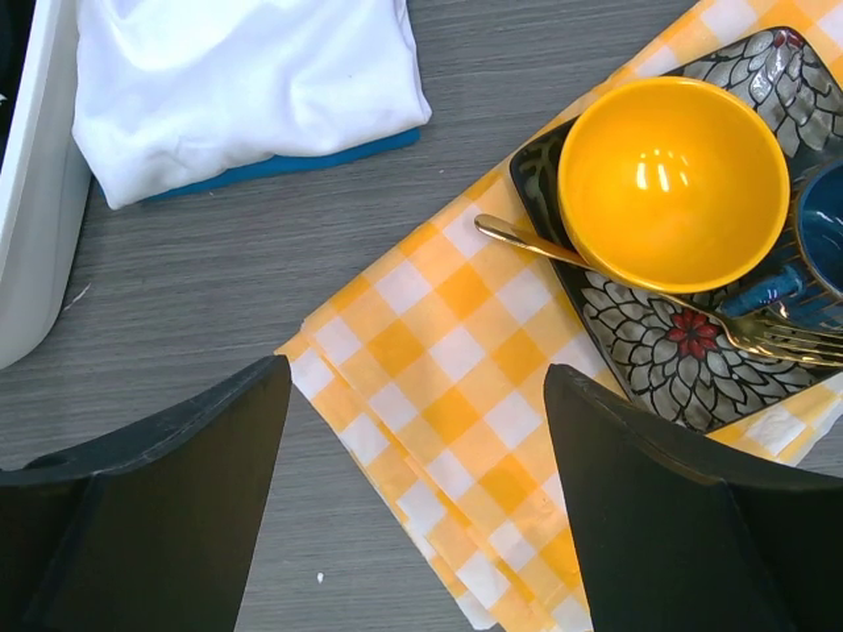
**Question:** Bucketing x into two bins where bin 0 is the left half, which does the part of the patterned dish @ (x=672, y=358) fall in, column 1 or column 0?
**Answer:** column 1

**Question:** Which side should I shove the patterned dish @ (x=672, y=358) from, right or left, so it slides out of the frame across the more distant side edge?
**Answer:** right

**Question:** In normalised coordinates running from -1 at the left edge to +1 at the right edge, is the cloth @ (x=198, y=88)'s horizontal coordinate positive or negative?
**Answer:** negative

